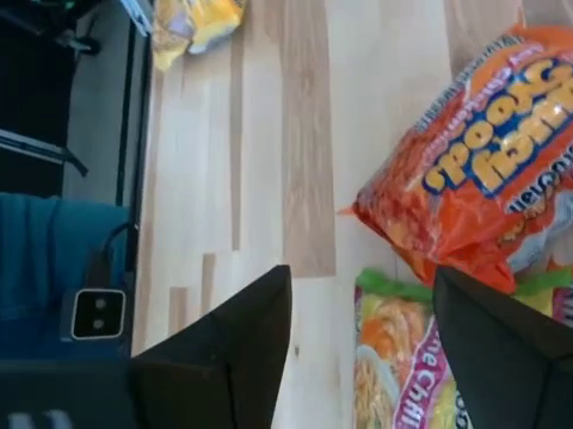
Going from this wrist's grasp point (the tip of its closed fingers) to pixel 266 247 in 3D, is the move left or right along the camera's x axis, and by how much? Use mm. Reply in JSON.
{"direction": "left", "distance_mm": 36}

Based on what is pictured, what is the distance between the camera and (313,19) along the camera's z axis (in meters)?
0.308

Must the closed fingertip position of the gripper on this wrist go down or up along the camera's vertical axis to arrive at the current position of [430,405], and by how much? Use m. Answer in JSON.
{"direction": "down", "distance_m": 0.063}

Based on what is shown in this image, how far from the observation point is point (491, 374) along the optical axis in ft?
0.229

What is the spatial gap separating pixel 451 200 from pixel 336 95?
0.153 m

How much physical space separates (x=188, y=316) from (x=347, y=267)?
161 millimetres

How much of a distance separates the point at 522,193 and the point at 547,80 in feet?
0.163

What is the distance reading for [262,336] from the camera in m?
0.074

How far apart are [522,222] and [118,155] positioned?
84.82 inches

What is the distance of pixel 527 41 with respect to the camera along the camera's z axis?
165mm

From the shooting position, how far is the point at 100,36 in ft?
8.039

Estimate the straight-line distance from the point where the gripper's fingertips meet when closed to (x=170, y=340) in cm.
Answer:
5.8

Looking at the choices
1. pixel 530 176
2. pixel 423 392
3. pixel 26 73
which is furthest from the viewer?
pixel 26 73

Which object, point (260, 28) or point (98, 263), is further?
point (98, 263)

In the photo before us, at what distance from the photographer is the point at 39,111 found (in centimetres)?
227.1

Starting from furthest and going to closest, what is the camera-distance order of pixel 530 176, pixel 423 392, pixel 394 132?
1. pixel 394 132
2. pixel 423 392
3. pixel 530 176

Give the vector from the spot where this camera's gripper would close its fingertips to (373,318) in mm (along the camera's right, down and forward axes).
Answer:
(23, 36, 91)

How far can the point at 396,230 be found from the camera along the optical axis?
0.599ft

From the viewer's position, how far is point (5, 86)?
7.129ft

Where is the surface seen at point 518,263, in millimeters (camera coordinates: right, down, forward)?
(97, 21, 151)

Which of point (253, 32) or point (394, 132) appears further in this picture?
point (253, 32)

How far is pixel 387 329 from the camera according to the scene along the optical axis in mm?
188

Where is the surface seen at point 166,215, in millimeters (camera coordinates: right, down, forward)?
(-113, 1, 381)

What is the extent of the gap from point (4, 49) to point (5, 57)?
0.045 meters

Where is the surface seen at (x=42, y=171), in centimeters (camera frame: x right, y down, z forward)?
(-130.6, -23.4, 221.0)

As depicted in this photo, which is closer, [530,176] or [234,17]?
[530,176]

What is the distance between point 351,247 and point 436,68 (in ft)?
0.415
